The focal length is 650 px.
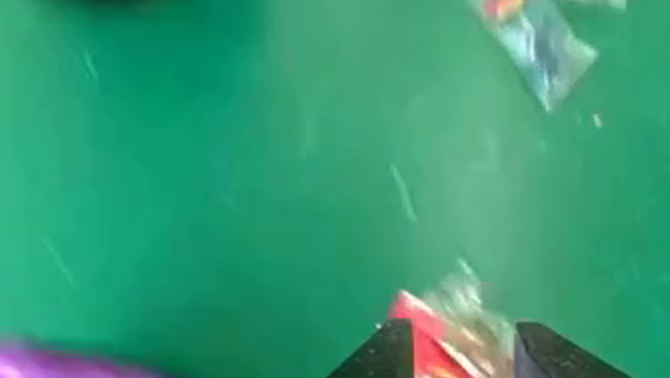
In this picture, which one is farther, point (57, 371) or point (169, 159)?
point (169, 159)

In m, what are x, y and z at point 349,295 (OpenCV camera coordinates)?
(0.008, 0.053, 0.323)

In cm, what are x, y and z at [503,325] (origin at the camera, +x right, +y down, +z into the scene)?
(8.5, 6.8, 31.6)

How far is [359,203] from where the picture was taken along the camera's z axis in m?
0.327

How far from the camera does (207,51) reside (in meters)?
0.336

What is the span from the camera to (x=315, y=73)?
0.333 meters

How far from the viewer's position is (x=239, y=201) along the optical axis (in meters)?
0.329

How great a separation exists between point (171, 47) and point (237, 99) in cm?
4.1

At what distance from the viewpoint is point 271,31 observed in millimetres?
336

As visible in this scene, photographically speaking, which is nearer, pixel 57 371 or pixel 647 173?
pixel 57 371

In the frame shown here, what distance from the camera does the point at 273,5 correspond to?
0.337 meters

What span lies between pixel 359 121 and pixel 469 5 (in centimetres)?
8.2

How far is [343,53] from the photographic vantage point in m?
0.334

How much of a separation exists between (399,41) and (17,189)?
0.201 metres

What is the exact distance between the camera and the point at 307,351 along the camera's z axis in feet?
1.055

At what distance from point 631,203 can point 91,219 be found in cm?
27.2

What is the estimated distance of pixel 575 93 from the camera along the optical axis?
32.7 cm

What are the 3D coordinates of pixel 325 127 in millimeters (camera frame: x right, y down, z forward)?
(-4, -31, 331)

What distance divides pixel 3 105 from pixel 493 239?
0.821ft

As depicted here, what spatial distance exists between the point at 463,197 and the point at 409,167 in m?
0.031
